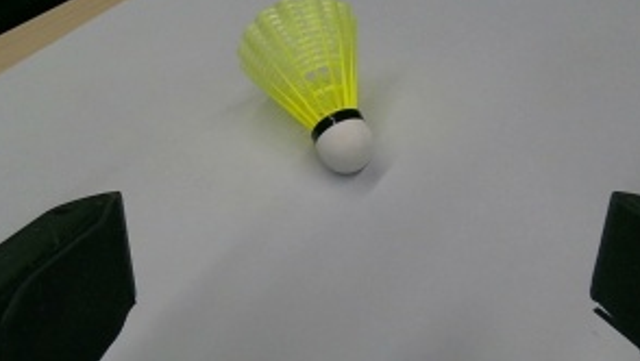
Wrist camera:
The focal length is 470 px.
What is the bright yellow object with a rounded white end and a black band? It is a badminton shuttlecock.
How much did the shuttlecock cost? Can't tell from the photo.
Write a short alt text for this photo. A yellow shuttlecock with a white tip lies on a pale surface in front of two dark gripper fingers.
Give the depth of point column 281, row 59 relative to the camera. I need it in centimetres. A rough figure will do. That's 23 cm.
